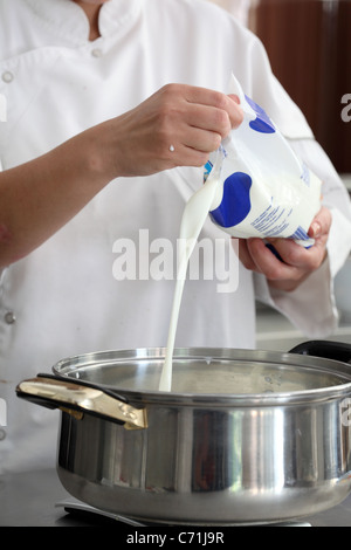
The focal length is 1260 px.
Would you say the milk carton is wider than 0.68ft? Reply YES or NO. NO
What's the range from the camera to the pot handle near [81, 400]? Tell me briefly. It's 3.6ft away.
How long is the milk carton, measured along its longest visible side? Tell me briefly. Somewhere around 0.6ft.
